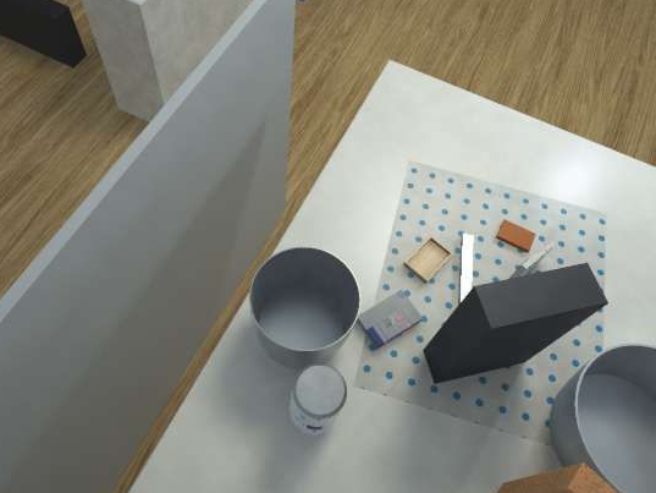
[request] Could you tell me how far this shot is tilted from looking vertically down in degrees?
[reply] 27°
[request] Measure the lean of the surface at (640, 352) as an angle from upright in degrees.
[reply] 6°
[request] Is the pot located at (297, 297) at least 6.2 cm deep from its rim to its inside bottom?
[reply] yes
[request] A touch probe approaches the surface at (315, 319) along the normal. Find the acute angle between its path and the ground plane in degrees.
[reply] 90°
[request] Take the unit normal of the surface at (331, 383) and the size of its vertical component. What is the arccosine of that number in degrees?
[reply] 0°
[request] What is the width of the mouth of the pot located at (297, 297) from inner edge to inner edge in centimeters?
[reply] 14.2 cm
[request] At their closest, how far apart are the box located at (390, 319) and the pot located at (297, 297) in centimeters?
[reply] 1.7 cm
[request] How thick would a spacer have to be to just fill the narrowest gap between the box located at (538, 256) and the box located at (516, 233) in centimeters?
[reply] 1.1 cm
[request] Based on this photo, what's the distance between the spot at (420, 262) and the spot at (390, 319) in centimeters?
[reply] 11.7 cm
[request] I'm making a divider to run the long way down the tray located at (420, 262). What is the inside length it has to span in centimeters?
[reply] 6.2 cm
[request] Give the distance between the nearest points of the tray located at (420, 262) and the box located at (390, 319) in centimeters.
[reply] 4.1 cm
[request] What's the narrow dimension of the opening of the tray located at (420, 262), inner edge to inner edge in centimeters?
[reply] 4.0 cm
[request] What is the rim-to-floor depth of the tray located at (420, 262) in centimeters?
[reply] 0.8 cm
